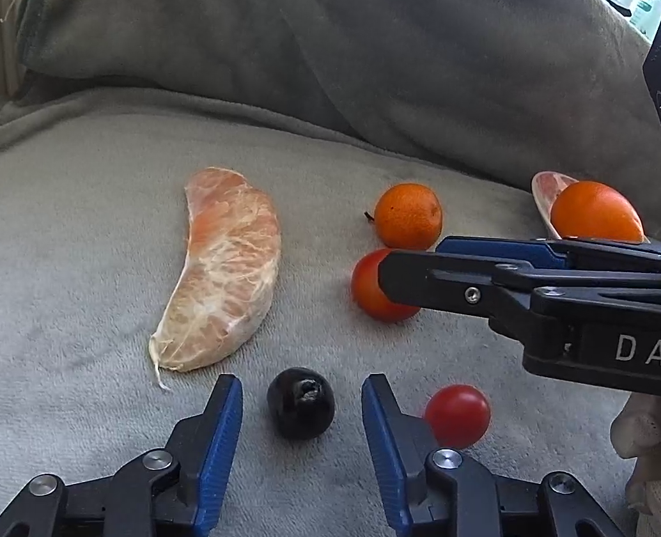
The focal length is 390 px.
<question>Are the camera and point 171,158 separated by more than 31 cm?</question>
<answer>no</answer>
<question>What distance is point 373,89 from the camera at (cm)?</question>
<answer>about 25.3 cm</answer>
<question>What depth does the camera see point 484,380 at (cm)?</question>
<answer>about 16.3 cm</answer>
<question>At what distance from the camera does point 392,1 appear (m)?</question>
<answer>about 0.198 m</answer>
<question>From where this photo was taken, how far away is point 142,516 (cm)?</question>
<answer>about 5.4 cm</answer>
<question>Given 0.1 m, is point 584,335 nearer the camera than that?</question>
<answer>yes</answer>
